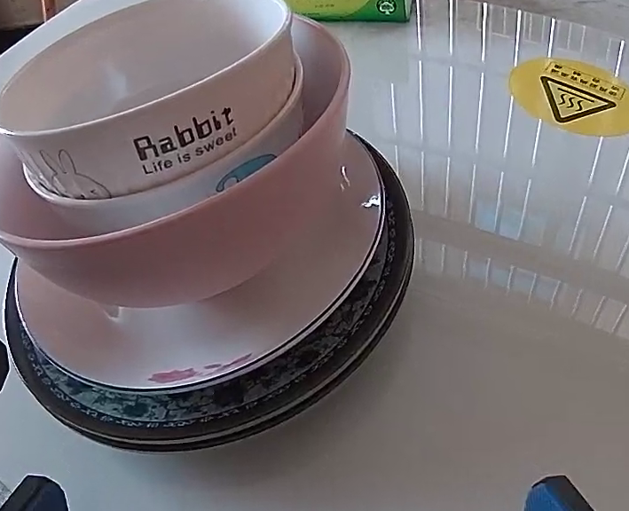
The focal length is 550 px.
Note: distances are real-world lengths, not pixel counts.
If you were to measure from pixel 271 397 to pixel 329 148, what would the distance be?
0.293 ft

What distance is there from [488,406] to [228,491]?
4.27 inches

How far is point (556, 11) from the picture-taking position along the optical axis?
16.80 inches

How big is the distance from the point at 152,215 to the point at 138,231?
0.093 ft

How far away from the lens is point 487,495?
7.14 inches

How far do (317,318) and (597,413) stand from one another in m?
0.12

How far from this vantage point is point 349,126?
1.095 feet

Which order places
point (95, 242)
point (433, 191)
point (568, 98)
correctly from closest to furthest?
point (95, 242) → point (433, 191) → point (568, 98)

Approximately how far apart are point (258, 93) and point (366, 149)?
92mm

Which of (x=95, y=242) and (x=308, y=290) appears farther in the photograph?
(x=308, y=290)

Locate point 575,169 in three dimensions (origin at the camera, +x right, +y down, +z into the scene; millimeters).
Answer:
(149, -52, 287)

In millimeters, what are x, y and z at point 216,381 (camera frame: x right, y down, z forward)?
(-33, 43, 180)

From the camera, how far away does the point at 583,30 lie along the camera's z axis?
0.40m

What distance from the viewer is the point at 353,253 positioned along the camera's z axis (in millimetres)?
212

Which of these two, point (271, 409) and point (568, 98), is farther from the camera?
point (568, 98)

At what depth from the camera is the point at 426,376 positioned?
0.22 meters

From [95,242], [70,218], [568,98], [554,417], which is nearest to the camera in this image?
[95,242]

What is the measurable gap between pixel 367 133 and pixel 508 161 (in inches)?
3.39

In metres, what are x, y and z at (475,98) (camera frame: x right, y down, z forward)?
(0.106, -0.106, 0.341)

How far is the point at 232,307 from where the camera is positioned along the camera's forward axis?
227mm

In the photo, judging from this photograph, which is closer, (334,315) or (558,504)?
(558,504)

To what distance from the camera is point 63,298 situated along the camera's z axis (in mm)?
223

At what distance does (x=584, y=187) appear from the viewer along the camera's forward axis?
27.8 cm
